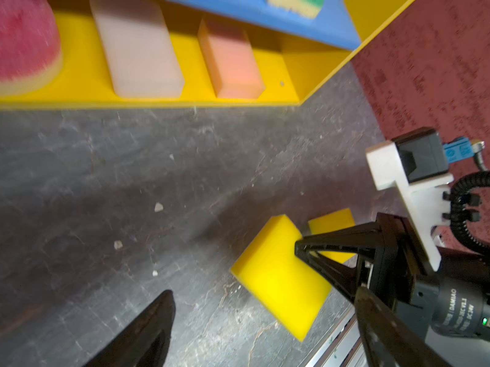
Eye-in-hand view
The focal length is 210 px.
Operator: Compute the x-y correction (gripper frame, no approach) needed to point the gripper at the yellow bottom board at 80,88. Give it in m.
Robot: 0.185 meters left, then 0.073 meters up
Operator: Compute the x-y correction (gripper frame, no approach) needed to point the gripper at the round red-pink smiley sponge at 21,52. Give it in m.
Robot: 0.191 meters left, then 0.100 meters up
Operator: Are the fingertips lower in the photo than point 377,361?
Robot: no
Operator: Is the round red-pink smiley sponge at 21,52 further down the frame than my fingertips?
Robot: no
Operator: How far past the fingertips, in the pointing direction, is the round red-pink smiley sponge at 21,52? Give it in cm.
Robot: ~13.0 centimeters
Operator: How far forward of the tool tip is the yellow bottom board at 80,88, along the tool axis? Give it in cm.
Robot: ~16.9 centimeters
